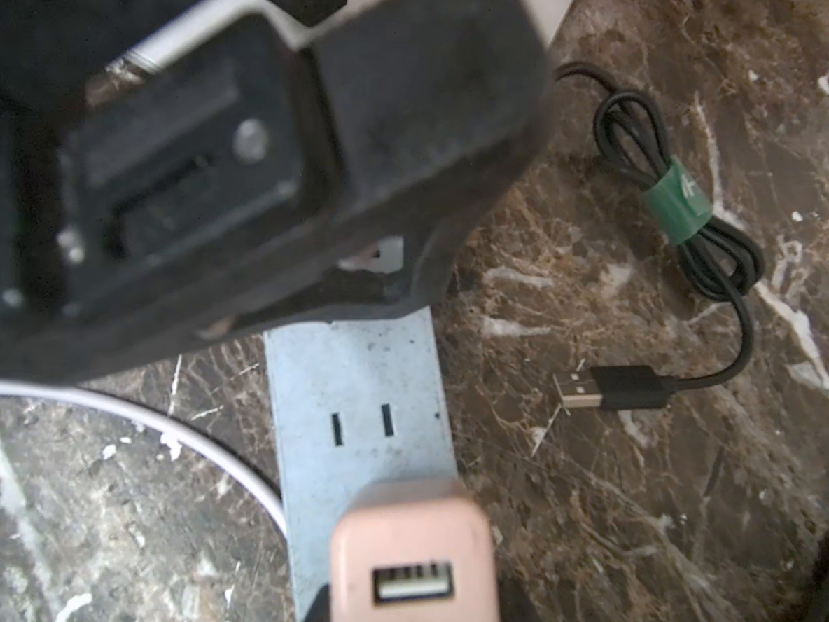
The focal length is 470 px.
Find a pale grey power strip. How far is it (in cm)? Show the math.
Location: (356, 380)
Endpoints: (280, 474), (453, 453)
Span in the image = sqrt((453 - 280)^2 + (474 - 453)^2) = 174 px
Real span: about 4.4 cm
Depth = focal length * real span / span in the image = 470 * 4.4 / 174 = 11.9 cm
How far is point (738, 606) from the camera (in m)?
0.150
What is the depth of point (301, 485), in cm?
11.7
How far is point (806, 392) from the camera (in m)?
0.165
